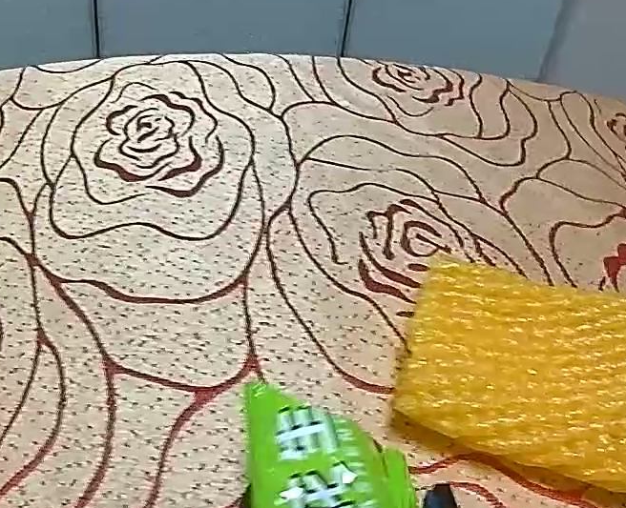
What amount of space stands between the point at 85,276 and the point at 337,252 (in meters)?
0.08

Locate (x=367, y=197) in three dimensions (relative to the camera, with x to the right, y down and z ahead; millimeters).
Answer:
(20, -21, 215)

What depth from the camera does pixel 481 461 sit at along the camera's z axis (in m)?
0.14

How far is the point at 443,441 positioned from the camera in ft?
0.46

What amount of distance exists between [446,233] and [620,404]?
0.09 m

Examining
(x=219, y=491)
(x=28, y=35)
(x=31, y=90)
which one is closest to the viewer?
(x=219, y=491)

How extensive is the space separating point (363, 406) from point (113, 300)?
78mm

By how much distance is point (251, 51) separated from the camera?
0.84m

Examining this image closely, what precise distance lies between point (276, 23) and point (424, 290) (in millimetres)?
758

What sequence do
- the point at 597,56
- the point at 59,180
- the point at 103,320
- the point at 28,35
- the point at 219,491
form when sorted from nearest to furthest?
the point at 219,491 < the point at 103,320 < the point at 59,180 < the point at 28,35 < the point at 597,56

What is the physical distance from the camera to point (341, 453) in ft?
0.32

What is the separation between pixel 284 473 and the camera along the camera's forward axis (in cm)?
9.6

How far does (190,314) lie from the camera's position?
0.16m

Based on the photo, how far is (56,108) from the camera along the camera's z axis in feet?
0.82

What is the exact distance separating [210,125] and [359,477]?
0.18 metres

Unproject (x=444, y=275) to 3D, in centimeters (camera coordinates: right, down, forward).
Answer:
(3.6, 0.6, 15.8)

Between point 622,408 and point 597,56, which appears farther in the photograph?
point 597,56

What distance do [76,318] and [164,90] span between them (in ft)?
0.47

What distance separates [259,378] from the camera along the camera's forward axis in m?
0.15

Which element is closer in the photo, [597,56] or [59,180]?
[59,180]

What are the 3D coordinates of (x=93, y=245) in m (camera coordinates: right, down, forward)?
(-0.071, -0.005, 0.182)

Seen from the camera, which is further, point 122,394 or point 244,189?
point 244,189

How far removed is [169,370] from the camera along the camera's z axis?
5.88 inches
